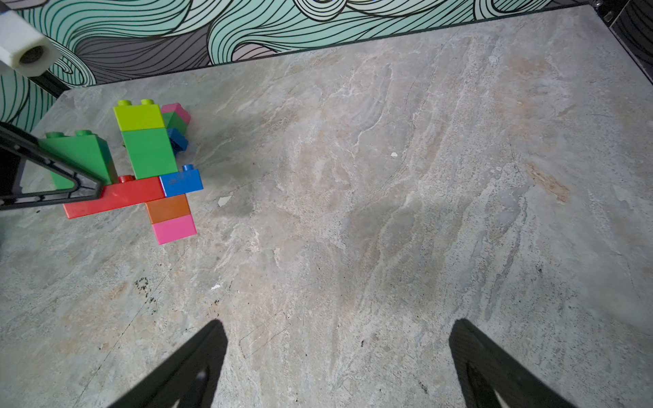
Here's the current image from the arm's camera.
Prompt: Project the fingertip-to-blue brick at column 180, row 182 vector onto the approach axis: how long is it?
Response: 13.5 centimeters

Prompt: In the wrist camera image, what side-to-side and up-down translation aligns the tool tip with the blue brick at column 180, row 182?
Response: 14.4 centimeters to the left, then 0.8 centimeters up

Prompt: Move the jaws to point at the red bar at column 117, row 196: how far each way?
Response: 18.2 centimeters to the left, then 0.6 centimeters up

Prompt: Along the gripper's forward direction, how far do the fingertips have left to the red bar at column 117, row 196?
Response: 10.9 centimeters

